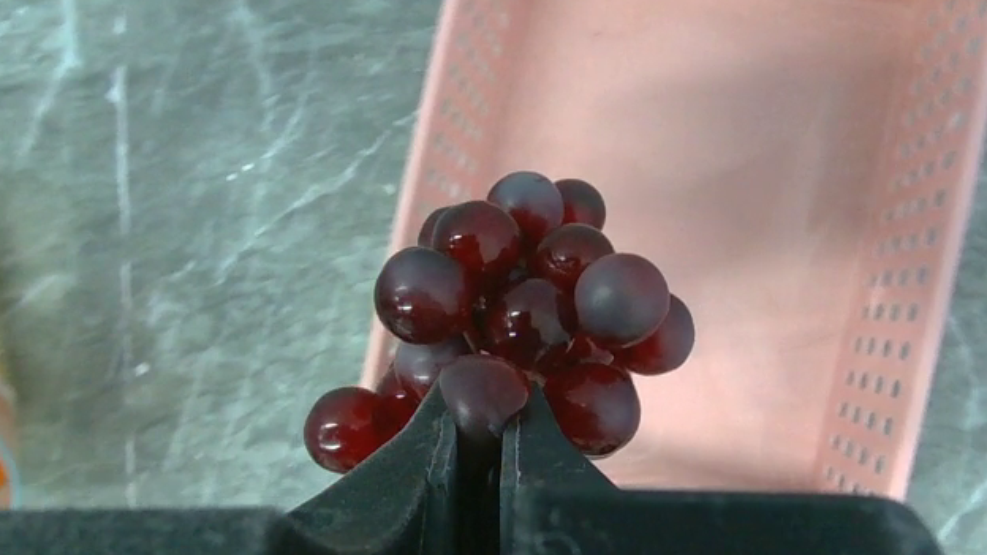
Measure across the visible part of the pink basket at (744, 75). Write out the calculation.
Physical size ≈ 20.8 cm
Edge pixels: (419, 117), (961, 237)
Size in pixels = √((961 − 419)² + (237 − 117)²) = 555 px
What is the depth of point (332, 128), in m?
0.375
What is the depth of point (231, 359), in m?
0.382
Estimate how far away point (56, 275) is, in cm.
40.1
